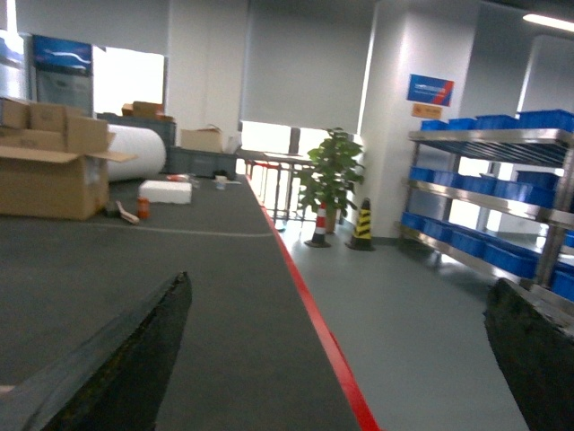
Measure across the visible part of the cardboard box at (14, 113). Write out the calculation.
True span ≈ 9.7 cm
Endpoints: (14, 100), (14, 127)
Span in pixels = 127 - 100 = 27 px
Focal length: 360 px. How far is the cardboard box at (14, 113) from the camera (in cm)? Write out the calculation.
Distance = focal length · true span / span in pixels = 360 · 9.7 / 27 = 129.3 cm
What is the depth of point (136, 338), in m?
0.07
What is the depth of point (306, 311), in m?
0.85
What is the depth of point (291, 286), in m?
0.99
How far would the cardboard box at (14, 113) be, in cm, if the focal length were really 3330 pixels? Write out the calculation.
Distance = focal length · true span / span in pixels = 3330 · 9.7 / 27 = 1196.3 cm
